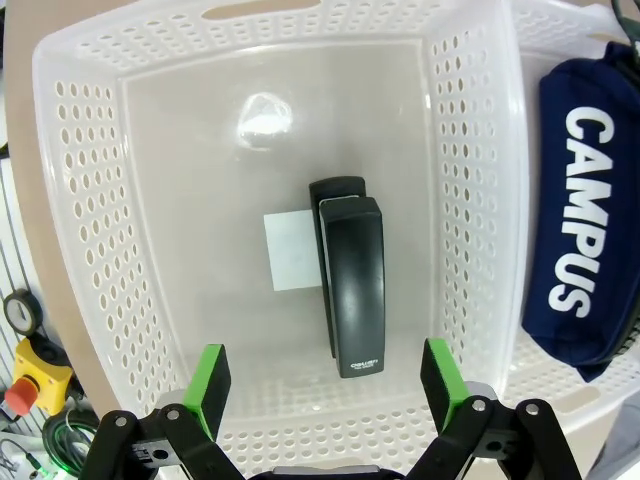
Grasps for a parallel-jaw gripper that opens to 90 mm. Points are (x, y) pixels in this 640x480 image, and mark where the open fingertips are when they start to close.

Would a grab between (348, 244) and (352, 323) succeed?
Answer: No

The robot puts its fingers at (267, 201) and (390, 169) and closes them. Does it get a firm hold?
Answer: No

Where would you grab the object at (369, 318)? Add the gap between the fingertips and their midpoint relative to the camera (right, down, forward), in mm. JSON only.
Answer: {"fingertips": [[307, 292], [392, 278]], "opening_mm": 51, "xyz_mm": [17, 23, 210]}

